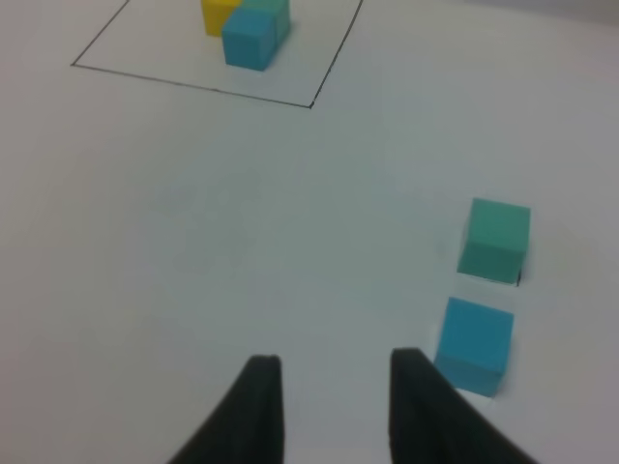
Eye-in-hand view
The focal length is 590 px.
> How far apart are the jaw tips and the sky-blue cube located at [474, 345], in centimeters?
23.8
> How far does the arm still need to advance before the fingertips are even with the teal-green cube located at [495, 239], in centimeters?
25.1
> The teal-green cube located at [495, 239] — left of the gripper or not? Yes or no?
no
